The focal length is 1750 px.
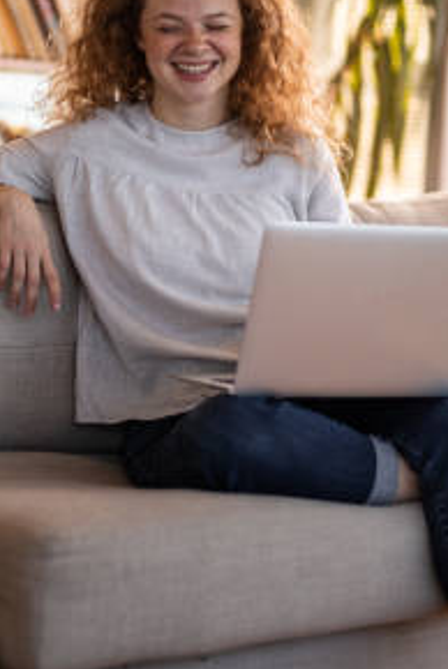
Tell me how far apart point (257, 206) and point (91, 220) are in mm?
233

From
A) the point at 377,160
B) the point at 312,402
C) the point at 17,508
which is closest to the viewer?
the point at 17,508

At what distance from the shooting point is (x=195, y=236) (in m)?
2.39

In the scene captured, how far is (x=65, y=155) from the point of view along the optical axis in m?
2.45

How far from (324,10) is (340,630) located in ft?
11.3

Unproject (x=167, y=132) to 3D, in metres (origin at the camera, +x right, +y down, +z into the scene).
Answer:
(-0.08, -0.29, 2.50)

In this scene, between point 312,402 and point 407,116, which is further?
point 407,116

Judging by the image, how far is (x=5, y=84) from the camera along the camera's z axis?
502 centimetres

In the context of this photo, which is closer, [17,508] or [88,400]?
[17,508]

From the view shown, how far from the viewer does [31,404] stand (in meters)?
2.40

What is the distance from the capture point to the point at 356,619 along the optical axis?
6.90 ft

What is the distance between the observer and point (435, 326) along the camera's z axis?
2120 millimetres

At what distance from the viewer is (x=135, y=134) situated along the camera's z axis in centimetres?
248

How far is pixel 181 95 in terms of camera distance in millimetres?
2492

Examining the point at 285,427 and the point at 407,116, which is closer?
the point at 285,427

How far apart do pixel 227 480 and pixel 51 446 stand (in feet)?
1.31

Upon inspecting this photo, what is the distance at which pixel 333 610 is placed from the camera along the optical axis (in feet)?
6.80

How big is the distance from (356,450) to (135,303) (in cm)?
40

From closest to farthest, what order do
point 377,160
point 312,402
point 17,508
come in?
point 17,508
point 312,402
point 377,160

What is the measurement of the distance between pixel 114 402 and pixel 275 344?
387 millimetres

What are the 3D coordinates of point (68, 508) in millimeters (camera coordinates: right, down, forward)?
(-169, 189, 1934)

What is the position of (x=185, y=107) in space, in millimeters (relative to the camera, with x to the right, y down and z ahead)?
(-55, -328, 2520)

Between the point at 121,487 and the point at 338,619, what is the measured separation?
30 cm
